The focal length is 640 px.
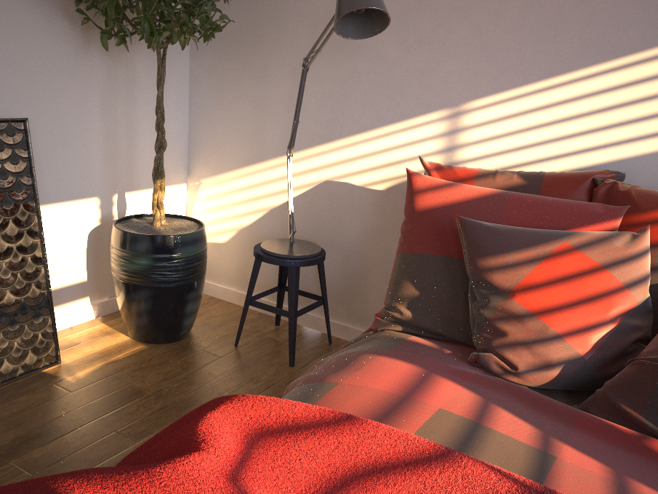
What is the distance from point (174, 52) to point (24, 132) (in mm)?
1049

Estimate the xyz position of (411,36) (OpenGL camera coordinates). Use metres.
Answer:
(0.35, 0.89, -2.76)

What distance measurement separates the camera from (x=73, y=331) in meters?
3.06

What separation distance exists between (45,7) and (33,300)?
3.96 feet

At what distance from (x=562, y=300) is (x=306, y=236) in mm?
1635

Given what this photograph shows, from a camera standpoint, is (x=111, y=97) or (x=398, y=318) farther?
(x=111, y=97)

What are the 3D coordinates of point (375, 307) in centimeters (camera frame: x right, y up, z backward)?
(23, -29, -311)

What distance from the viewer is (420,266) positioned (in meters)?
2.13

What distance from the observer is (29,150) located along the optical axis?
8.36 feet

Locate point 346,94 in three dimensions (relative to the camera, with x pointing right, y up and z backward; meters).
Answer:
(0.08, 0.70, -2.98)

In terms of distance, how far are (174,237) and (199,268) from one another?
8.4 inches

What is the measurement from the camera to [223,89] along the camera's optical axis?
3.35 metres

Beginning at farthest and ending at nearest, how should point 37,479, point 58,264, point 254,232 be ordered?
point 254,232, point 58,264, point 37,479

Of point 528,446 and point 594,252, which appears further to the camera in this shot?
point 594,252

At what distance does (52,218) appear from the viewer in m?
2.91

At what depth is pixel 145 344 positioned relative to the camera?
2.98 metres

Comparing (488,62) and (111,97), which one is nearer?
(488,62)

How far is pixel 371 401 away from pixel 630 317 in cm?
84

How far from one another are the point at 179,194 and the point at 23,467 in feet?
6.02

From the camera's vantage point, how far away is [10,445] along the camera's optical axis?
2.15 metres

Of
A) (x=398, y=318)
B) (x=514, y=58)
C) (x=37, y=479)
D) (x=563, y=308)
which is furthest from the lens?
(x=514, y=58)

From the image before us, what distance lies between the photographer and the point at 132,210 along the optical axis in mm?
3304

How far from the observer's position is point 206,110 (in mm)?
3435
